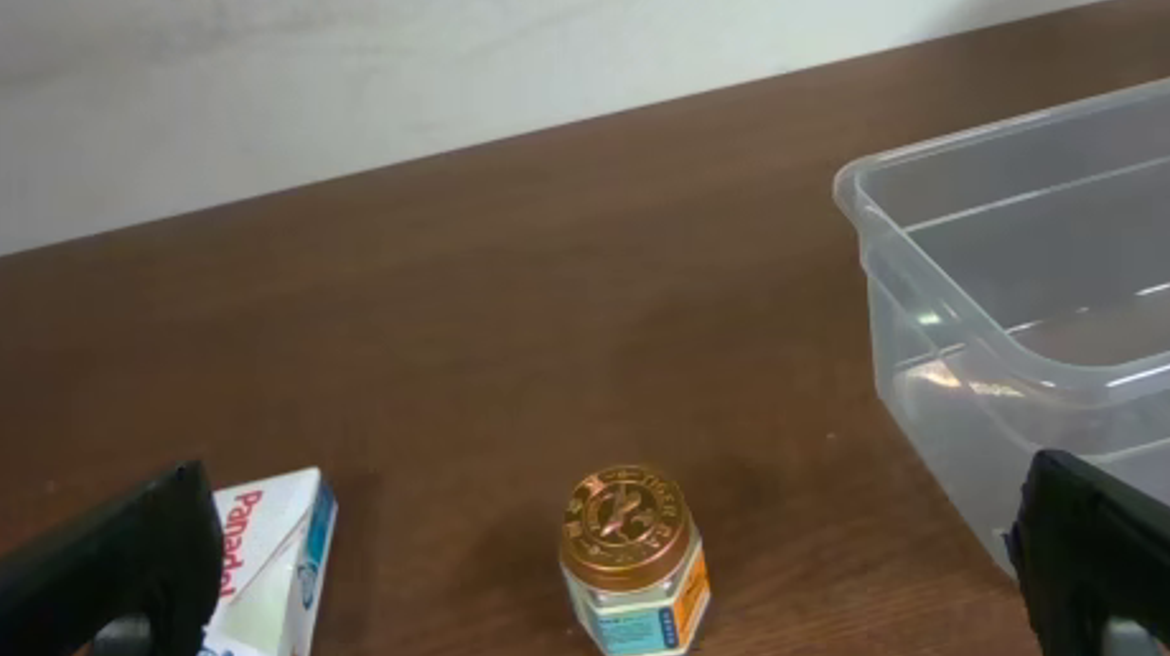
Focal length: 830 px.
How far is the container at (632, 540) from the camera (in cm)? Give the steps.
Actual size: about 4.0 cm
Edge pixels: (566, 576), (701, 552)
Size in the image = sqrt((701 - 566)^2 + (576 - 552)^2) = 137 px
Depth = focal length * actual size / size in the image = 830 * 4.0 / 137 = 24.2 cm
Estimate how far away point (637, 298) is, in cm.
42.2
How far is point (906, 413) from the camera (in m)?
0.315
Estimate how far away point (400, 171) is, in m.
0.608
